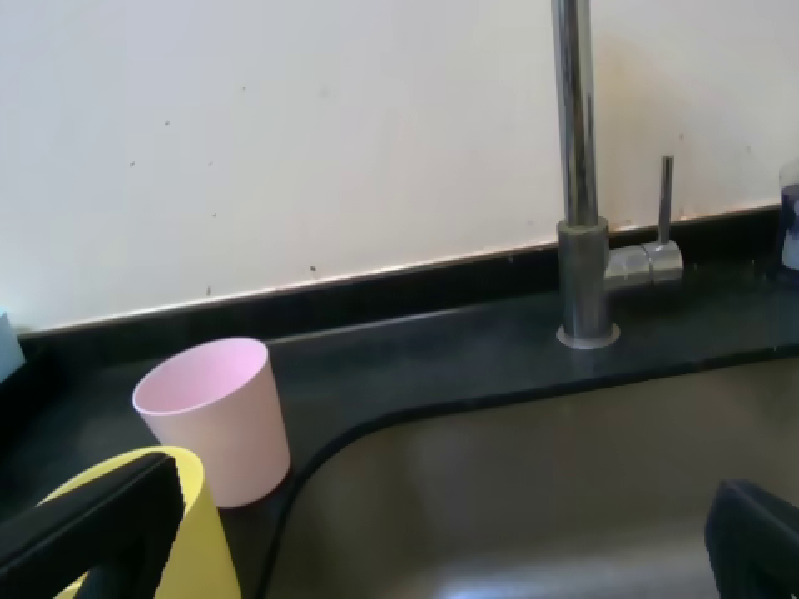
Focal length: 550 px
### How far is the fingertip position from the faucet near column 600, row 272 in centimetres? Format: JSON
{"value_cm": 33.9}

### Along the direction of approach, how far does the pink cup near column 203, row 373 lie ahead of the tips in centimetres? Format: JSON
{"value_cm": 20.8}

### how much left or right till im lined up with the pink cup near column 203, row 373
[centimetres] Format: JSON Positive means left.
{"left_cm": 15.5}

